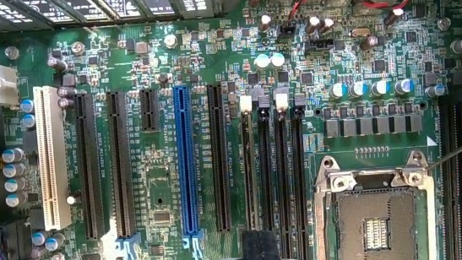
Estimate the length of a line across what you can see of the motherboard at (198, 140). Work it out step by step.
True span ≈ 26.6 cm
Endpoints: (20, 147), (440, 132)
Span in pixels = √((440 − 20)² + (147 − 132)²) = 420 px
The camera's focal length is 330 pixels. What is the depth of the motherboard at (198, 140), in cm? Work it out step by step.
Distance = focal length × true span / span in pixels = 330 × 26.6 / 420 = 20.9 cm
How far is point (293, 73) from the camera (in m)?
0.209
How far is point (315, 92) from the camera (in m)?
0.209
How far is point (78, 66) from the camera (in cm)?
20.9
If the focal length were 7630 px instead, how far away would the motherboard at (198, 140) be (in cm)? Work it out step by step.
Distance = focal length × true span / span in pixels = 7630 × 26.6 / 420 = 483.2 cm
